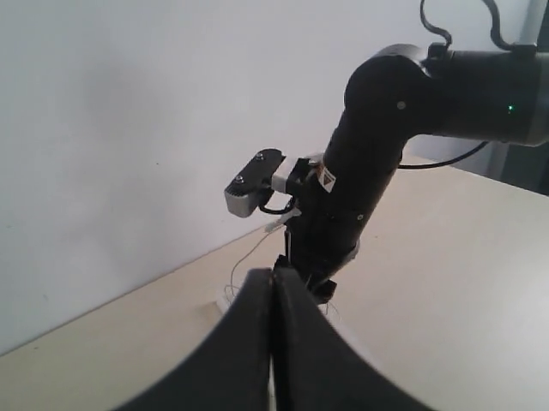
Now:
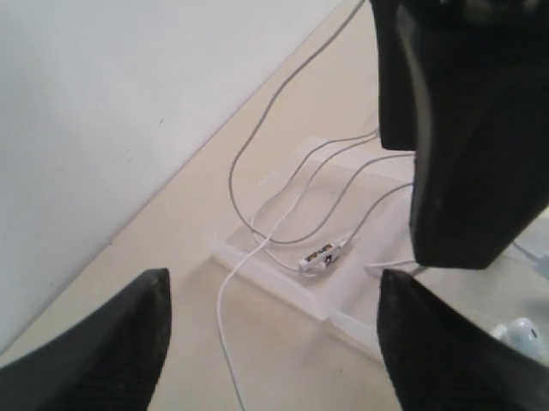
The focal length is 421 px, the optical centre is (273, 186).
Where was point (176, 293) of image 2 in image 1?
[190, 312]
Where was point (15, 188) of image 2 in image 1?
[144, 236]
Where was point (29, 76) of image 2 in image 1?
[171, 192]
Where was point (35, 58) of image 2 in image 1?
[177, 185]
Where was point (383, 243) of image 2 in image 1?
hidden
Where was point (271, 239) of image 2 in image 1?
hidden
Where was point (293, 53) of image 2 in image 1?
hidden
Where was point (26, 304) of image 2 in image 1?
[124, 288]
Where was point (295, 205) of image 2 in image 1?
hidden
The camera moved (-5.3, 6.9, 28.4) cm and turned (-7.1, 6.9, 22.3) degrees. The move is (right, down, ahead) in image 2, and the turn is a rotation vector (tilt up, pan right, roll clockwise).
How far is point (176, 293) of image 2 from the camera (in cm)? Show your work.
In image 1: (190, 312)
Lens distortion: small
Corrected for the turn = (190, 312) rotated by (7.1, -6.9, -22.3) degrees = (185, 292)
Shift in x = 185 - 176 = 9 px, too small to triangulate
Depth by eye ~ 25.1 cm
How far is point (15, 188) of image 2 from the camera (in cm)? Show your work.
In image 1: (144, 236)
Lens distortion: small
Corrected for the turn = (144, 236) rotated by (7.1, -6.9, -22.3) degrees = (110, 242)
Shift in x = 110 - 15 = 95 px
Pixels from centre = 110 - 273 = -163 px
Depth = (focal length * move right - pixels from centre * move ahead) / shift = (421 * (-5.3) - (-163) * 28.4) / 95 = (-2231.3 - (-4629.2)) / 95 = 2397.9 / 95 = 25.2 cm
